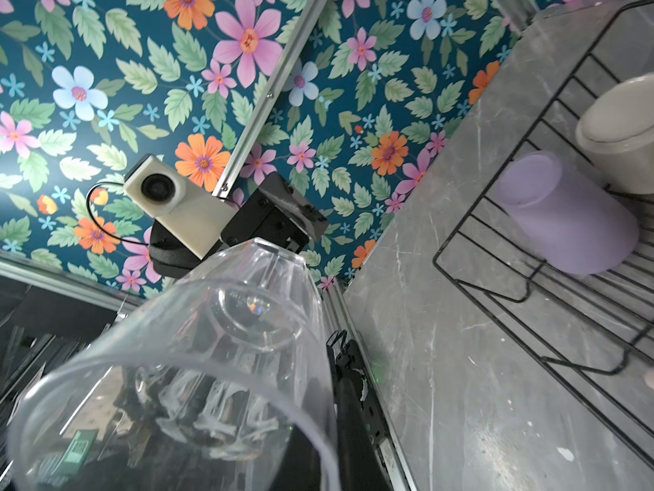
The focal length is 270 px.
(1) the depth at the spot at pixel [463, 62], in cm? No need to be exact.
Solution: approximately 61 cm
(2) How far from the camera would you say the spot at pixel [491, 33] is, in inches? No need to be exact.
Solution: approximately 23 in
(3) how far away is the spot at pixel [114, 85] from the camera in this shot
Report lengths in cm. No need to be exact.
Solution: approximately 52 cm
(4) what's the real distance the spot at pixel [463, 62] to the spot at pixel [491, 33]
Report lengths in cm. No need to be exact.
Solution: approximately 7 cm
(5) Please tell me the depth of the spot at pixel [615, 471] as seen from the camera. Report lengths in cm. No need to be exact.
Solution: approximately 26 cm
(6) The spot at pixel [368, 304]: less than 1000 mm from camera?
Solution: yes
